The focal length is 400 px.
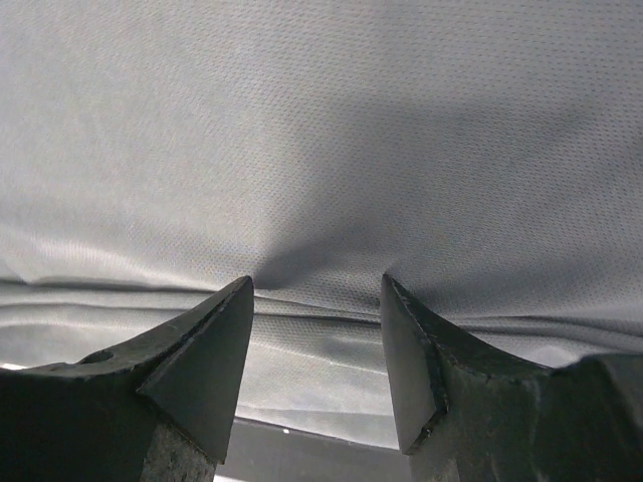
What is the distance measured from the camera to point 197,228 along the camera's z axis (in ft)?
0.48

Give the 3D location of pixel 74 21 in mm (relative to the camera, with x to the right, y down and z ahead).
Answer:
(-70, -60, 108)

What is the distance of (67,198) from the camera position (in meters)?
0.15

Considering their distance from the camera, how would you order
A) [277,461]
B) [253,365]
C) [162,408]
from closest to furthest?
[162,408] → [253,365] → [277,461]

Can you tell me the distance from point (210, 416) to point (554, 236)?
0.354 ft

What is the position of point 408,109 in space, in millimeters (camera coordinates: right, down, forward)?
(21, -34, 105)

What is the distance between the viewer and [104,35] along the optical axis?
10.9cm

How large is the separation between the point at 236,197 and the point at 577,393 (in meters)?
0.12

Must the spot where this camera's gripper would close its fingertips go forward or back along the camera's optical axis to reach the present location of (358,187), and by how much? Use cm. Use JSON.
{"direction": "back", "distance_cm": 2.7}

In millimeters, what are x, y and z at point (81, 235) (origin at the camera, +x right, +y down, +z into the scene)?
(-104, -2, 165)

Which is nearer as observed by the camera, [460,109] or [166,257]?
[460,109]

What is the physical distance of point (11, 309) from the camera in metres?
0.21

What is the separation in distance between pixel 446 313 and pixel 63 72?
150 millimetres

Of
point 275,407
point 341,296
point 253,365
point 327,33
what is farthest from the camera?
point 275,407

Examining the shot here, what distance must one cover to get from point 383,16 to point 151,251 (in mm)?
121

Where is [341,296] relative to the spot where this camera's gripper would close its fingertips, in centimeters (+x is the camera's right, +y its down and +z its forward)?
(1.0, 0.4, 0.5)

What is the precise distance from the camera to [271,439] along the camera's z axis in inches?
10.67

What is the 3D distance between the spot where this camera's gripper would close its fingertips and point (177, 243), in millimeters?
56

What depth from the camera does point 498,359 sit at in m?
0.07

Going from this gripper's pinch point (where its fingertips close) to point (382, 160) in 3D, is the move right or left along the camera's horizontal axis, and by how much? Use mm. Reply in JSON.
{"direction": "right", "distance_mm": 21}

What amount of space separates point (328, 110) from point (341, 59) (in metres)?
0.01

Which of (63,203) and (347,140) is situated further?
(63,203)

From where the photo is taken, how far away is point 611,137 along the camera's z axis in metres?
0.10

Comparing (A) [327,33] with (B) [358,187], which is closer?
(A) [327,33]

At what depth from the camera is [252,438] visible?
27.7 centimetres

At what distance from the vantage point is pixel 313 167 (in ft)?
0.39

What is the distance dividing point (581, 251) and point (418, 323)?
0.06 meters
